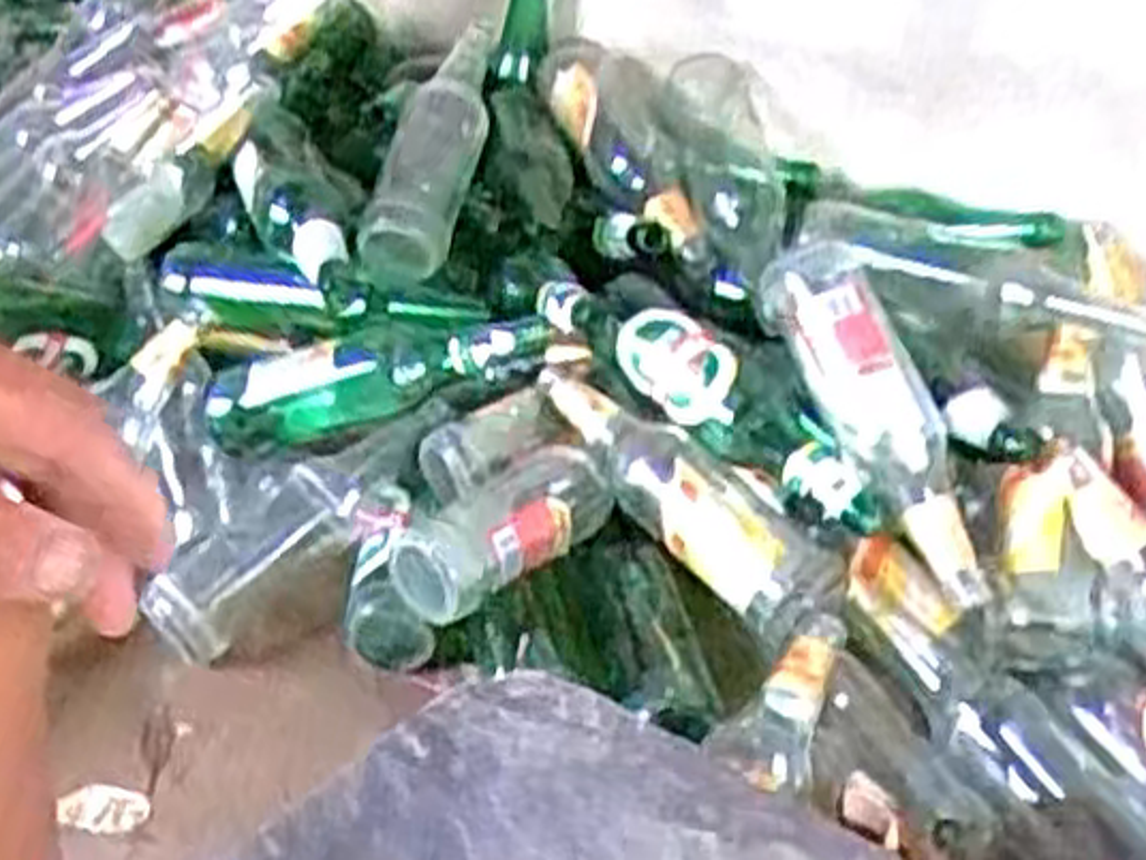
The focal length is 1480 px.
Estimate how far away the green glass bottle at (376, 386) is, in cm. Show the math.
Opposite edges: (209, 427), (551, 334)
Actual span ≈ 26.8 cm
Span in pixels = √((551 − 209)² + (427 − 334)²) = 354 px
Distance = focal length × actual span / span in pixels = 1480 × 26.8 / 354 = 112.0 cm
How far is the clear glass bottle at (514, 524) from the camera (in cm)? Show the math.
Opposite edges: (396, 593), (597, 464)
Actual span ≈ 16.5 cm
Span in pixels = √((597 − 396)² + (593 − 464)²) = 239 px
Distance = focal length × actual span / span in pixels = 1480 × 16.5 / 239 = 102.2 cm
